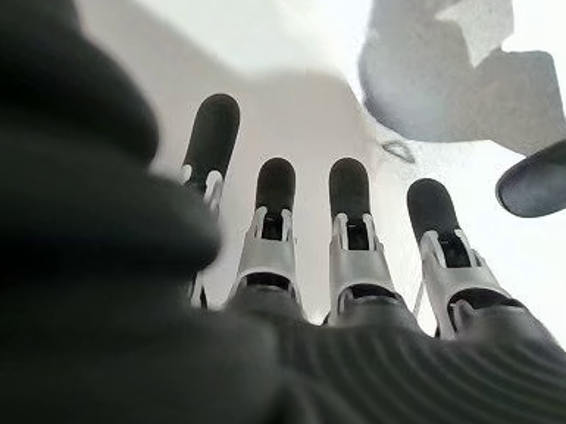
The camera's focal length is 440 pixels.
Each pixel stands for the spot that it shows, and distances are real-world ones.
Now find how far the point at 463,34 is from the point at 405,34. 7.1 cm
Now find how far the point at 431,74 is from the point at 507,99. 9.4 cm
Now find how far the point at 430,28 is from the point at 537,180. 22.7 cm
